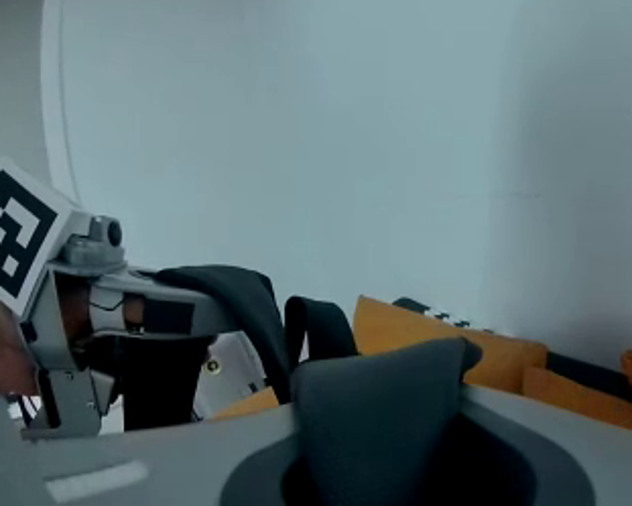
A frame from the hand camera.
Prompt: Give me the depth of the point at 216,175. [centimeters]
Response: It's roughly 152.8 cm from the lens.

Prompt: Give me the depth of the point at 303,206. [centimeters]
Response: It's roughly 136.9 cm from the lens.

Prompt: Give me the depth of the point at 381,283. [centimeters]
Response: It's roughly 97.5 cm from the lens.

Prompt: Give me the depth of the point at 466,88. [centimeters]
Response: It's roughly 45.8 cm from the lens.

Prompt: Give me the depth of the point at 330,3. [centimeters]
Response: It's roughly 77.6 cm from the lens.

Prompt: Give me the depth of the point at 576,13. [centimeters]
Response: It's roughly 23.8 cm from the lens.

